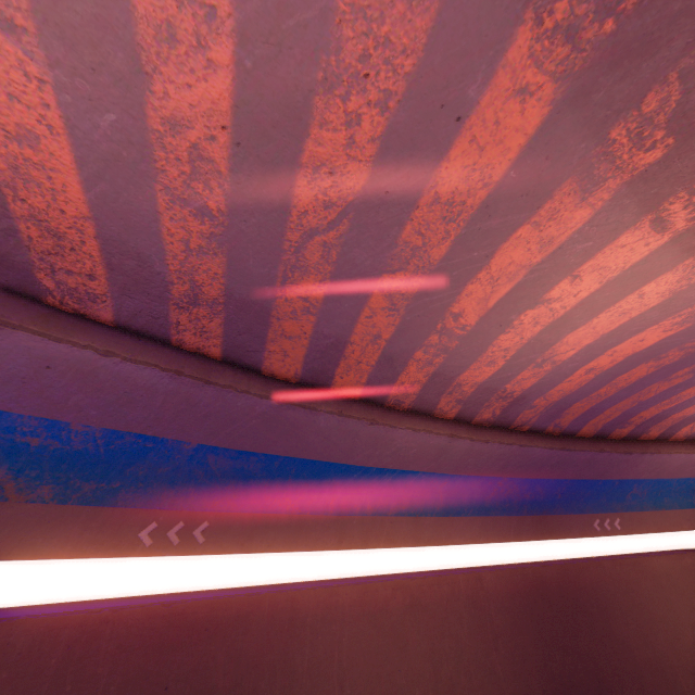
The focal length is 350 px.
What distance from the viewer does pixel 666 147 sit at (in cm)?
411

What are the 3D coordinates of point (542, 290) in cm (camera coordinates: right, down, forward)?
(362, -106, 645)

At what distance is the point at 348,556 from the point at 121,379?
804 centimetres

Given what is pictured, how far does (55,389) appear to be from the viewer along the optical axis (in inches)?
216

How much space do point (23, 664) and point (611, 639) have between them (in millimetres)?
16954

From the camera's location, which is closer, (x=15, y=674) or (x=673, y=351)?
(x=15, y=674)

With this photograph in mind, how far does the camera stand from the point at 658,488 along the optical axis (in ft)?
49.2

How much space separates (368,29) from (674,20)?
8.85 feet

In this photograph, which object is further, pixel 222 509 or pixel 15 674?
pixel 222 509

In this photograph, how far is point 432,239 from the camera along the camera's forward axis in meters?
5.29

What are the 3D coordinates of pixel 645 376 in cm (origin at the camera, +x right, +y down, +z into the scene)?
(855, 83, 997)

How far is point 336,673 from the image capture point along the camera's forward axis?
8352mm

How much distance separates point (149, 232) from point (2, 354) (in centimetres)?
273

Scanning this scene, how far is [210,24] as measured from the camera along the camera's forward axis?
3.09 m

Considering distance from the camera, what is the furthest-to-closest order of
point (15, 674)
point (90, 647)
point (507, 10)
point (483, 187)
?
1. point (90, 647)
2. point (15, 674)
3. point (483, 187)
4. point (507, 10)

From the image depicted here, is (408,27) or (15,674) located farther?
(15,674)

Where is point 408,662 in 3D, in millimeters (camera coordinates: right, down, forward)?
(1648, 8475, 9336)

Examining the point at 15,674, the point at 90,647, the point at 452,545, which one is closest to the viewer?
the point at 15,674

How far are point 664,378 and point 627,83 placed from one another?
994 centimetres

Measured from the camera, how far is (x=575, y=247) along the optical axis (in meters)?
5.52

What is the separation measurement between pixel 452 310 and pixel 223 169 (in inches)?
181

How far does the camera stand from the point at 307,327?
6.68 m

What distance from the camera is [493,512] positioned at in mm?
12461
